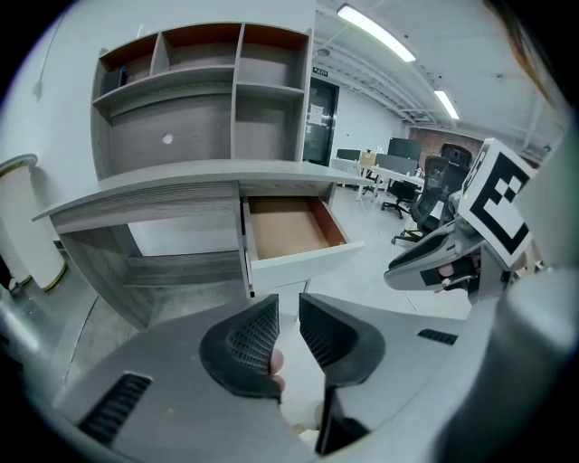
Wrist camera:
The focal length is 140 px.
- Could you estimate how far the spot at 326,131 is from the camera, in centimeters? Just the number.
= 294.3
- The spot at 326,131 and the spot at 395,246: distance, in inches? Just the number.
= 123.2
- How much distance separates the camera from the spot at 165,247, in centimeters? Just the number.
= 48.9
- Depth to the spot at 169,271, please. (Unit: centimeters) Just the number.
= 47.9
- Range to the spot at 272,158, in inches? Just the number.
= 22.6
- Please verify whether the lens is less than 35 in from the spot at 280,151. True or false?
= true
